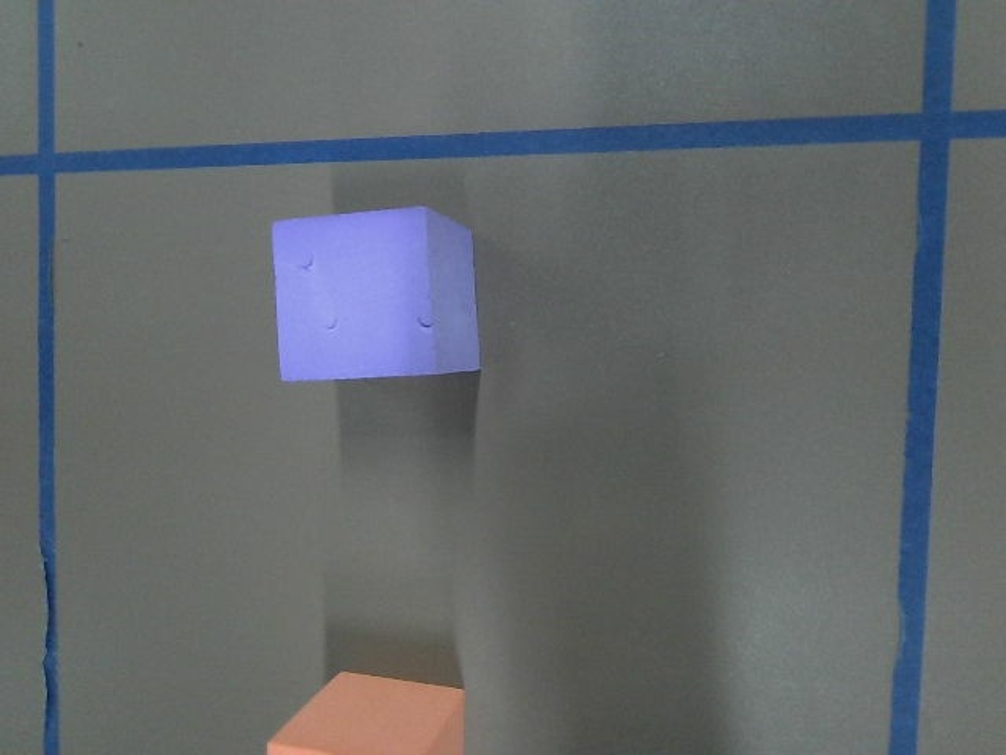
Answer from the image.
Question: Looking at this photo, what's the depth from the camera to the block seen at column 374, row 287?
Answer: Somewhere near 10.4 inches.

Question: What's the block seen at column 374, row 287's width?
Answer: Maybe 3.1 inches.

